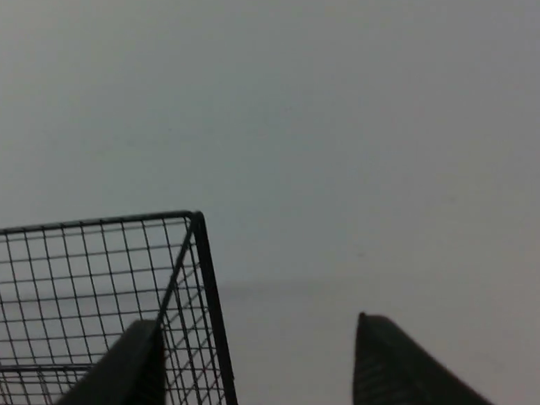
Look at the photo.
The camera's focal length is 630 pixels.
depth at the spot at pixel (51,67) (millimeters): 412
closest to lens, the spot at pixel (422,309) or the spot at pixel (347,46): spot at pixel (347,46)
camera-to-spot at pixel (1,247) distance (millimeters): 466
